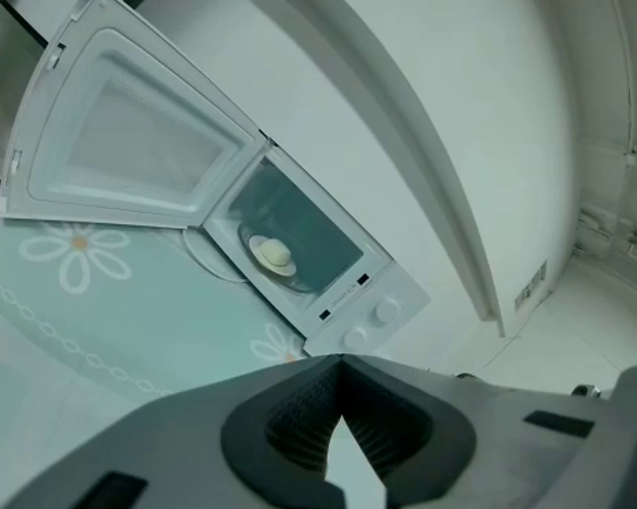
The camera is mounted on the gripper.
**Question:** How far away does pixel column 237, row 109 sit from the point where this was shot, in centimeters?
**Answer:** Looks like 26.9 cm.

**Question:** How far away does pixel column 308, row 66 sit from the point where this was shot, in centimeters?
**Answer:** Looks like 58.0 cm.

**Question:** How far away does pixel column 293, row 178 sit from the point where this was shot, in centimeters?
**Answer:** Looks like 38.6 cm.

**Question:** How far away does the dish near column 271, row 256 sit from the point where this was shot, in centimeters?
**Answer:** Looks like 45.0 cm.

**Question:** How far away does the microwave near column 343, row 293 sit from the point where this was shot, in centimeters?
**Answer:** Looks like 37.4 cm.

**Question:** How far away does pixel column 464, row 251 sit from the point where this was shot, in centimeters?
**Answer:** Looks like 117.9 cm.

